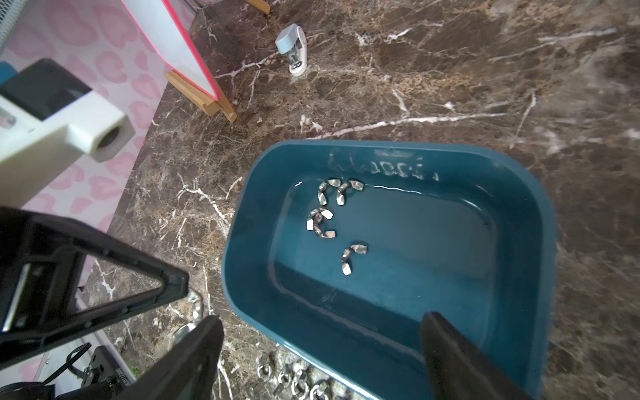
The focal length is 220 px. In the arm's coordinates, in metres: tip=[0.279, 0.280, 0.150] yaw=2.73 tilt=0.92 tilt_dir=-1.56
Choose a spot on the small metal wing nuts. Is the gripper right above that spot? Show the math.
Small metal wing nuts: at (320, 195)
Where the gripper would land: (386, 308)
Gap right in the picture ~ -0.063 m
Gap up in the picture ~ 0.111 m
Picture right, in the arm's axes = (cos(yaw), sin(yaw)) = (cos(2.73), sin(2.73)) = (-0.916, 0.400)
Picture up, in the arm's axes = (-sin(yaw), cos(yaw)) = (-0.400, -0.916)
Move = gap right * picture right + gap up * picture up = -0.063 * (-0.916, 0.400) + 0.111 * (-0.400, -0.916) = (0.013, -0.127) m
Target = tip + move = (0.279, 0.280) + (0.013, -0.127) = (0.292, 0.153) m
Length of the move = sqrt(0.013**2 + (-0.127)**2) = 0.128 m
Lined up (within 0.02 m)? 0.128 >= 0.02, so no
